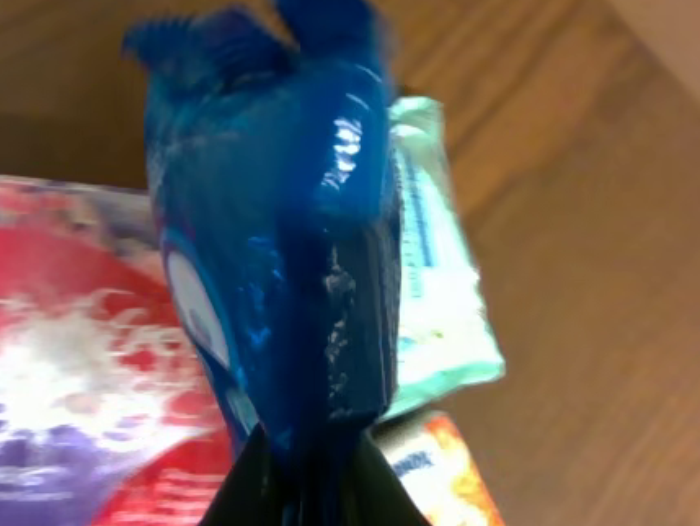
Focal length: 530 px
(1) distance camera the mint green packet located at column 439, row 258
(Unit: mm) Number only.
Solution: 224
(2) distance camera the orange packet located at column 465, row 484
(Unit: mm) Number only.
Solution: 209
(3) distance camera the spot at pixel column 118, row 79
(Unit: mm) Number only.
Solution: 223
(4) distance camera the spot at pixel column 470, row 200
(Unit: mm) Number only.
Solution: 264
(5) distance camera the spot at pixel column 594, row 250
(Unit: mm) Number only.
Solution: 280
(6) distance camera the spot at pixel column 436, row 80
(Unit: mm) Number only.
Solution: 269
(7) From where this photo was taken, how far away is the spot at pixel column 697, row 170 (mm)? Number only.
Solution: 307
